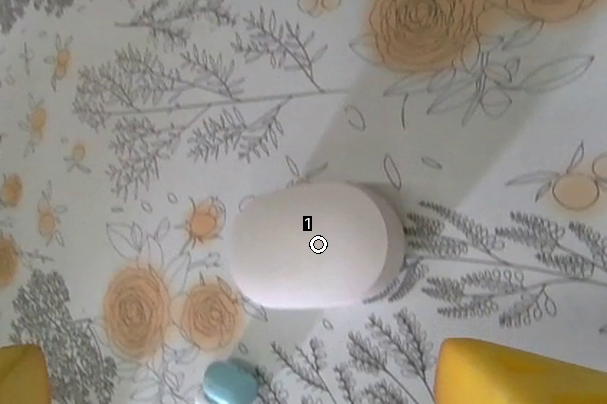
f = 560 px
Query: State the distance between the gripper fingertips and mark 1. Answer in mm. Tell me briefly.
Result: Around 90 mm to mark 1.
